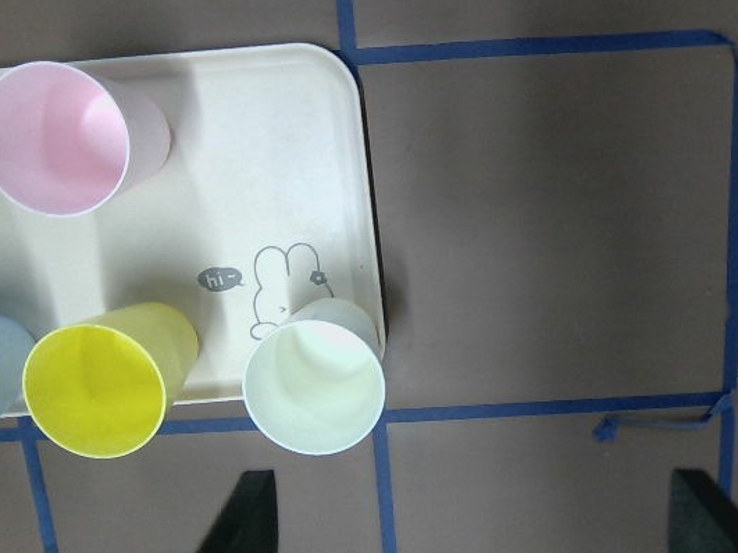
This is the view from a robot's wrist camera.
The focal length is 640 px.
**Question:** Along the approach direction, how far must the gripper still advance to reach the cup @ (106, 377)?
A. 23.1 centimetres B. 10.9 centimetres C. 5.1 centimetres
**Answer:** A. 23.1 centimetres

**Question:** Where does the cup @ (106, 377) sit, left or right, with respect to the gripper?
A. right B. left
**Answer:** B. left

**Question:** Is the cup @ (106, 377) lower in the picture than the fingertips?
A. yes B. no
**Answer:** B. no

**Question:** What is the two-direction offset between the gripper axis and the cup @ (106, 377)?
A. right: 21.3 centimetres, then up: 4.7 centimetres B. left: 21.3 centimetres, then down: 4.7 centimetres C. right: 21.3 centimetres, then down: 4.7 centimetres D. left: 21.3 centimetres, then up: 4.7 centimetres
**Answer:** B. left: 21.3 centimetres, then down: 4.7 centimetres

